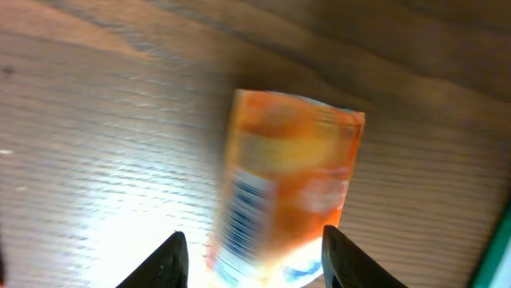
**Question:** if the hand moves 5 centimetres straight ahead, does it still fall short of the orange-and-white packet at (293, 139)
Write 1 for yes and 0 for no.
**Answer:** 0

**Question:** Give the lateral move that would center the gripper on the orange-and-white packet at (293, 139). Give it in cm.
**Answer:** 1.5 to the right

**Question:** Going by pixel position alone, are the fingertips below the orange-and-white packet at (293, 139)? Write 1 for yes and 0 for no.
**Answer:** 1

